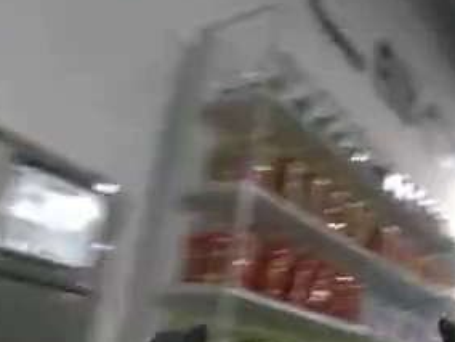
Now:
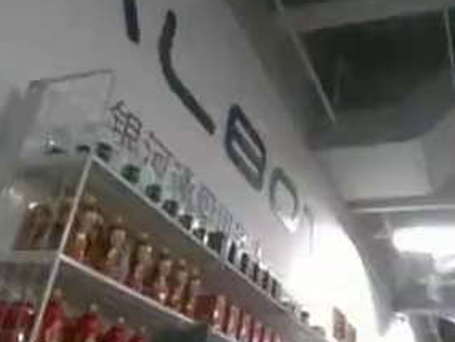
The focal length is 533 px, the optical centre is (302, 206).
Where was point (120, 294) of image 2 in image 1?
[301, 223]
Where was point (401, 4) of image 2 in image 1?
out of view
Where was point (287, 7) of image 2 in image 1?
out of view
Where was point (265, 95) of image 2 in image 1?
[412, 27]
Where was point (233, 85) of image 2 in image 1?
[377, 20]
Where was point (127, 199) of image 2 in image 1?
[298, 131]
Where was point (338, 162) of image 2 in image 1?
out of view
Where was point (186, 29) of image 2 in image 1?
out of view
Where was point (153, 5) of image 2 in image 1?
out of view
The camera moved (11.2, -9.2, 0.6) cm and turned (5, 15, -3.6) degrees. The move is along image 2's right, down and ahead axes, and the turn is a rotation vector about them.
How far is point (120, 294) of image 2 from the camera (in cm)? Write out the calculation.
Same point in image 1: (301, 223)
Lens distortion: small
With the camera's turn undone = (301, 223) rotated by (-5, -15, 3.6) degrees = (155, 267)
Disparity in x = 155 - 120 = 35 px
Pixels from centre = 155 - 302 = -147 px
Depth = (focal length * move right - pixels from centre * move ahead) / disparity = (533 * 11.2 - (-147) * 0.6) / 35 = (5969.6 - (-88.2)) / 35 = 6057.8 / 35 = 173.1 cm
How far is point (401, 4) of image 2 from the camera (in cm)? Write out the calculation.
Same point in image 1: out of view, so can't triangulate
Depth by eye ~ 370.1 cm
